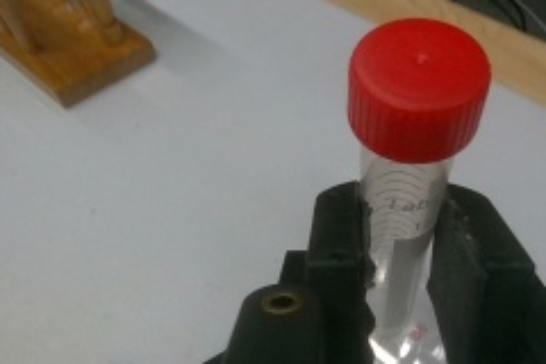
[INFO] the cap located at (419, 60) z-depth (meters): 0.07
[INFO] the cap located at (419, 60) - width (meters): 0.02
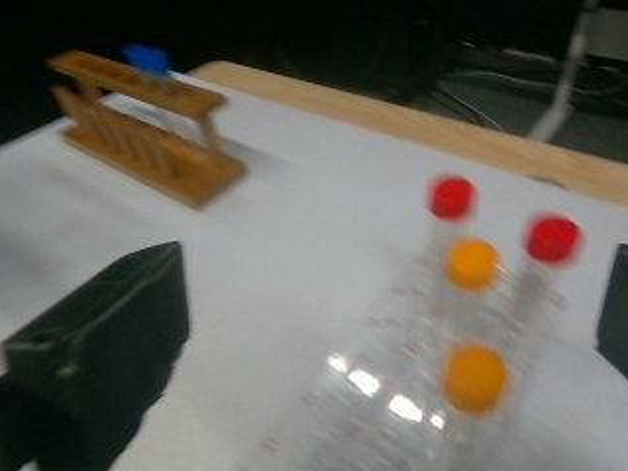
[INFO] the cap located at (475, 373) z-depth (meters): 0.14
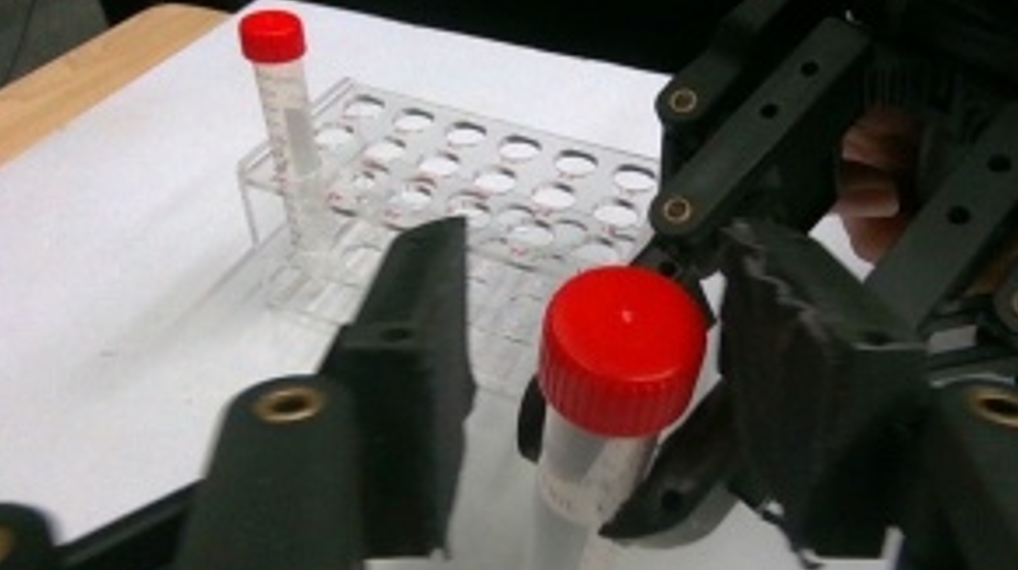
[INFO] the red cap located at (624, 344) z-depth (meters): 0.09
